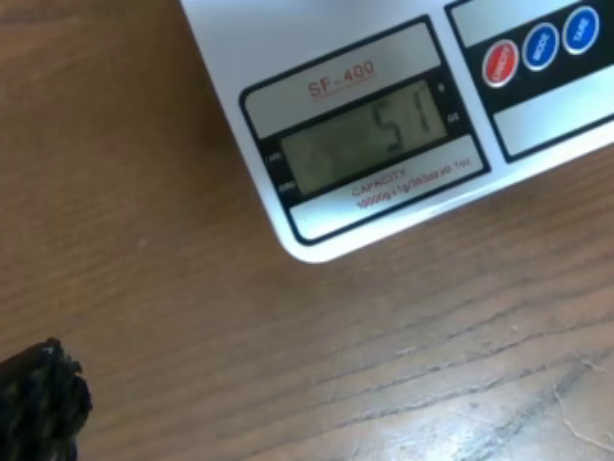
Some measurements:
In the left-right direction, how far is the scale at [439, 51] from the fingers? Reply in plain English.
Close to 0.9 inches to the right.

In the camera on the hand, the scale at [439, 51] is how much up or down from the gripper center line? Reply in plain English.
Approximately 0.8 inches up.

How much more must the gripper move forward for its fingers to be level with the scale at [439, 51]? Reply in plain English.
Close to 4.9 inches.

